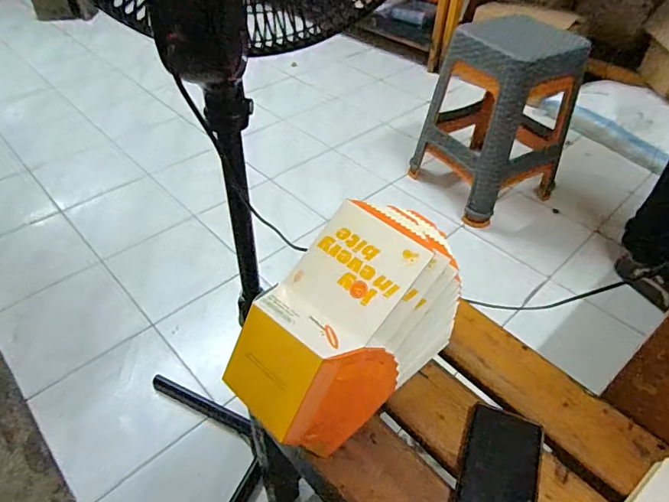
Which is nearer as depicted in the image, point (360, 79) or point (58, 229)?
point (58, 229)

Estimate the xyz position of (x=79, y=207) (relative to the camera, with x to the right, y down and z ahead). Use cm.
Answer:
(-85.8, -14.5, 153.1)

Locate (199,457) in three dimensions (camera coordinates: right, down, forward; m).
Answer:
(-0.282, 0.430, 0.948)

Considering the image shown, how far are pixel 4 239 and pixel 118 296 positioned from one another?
20.27 inches

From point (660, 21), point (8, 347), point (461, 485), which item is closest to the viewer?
point (461, 485)

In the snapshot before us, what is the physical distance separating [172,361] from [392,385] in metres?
0.762

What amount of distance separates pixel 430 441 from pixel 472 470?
49mm

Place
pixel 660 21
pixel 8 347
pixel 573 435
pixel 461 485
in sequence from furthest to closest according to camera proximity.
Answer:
pixel 660 21 > pixel 8 347 > pixel 573 435 > pixel 461 485

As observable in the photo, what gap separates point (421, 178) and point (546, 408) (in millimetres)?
1283

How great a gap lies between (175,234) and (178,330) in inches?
16.32

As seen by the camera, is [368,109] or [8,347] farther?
[368,109]

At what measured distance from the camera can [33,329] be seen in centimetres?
118.8

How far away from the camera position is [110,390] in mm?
1049

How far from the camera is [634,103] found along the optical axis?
2.022 metres

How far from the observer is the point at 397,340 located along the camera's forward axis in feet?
1.491

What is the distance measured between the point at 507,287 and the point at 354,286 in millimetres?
1077

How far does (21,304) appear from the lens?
1249 mm

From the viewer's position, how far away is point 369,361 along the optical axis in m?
0.423

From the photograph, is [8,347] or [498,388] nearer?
[498,388]

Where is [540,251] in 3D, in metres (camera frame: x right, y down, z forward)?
(0.650, 0.001, 1.437)

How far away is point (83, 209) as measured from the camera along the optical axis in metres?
1.533

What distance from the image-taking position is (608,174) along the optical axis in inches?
70.35

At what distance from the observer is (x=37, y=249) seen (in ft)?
4.688
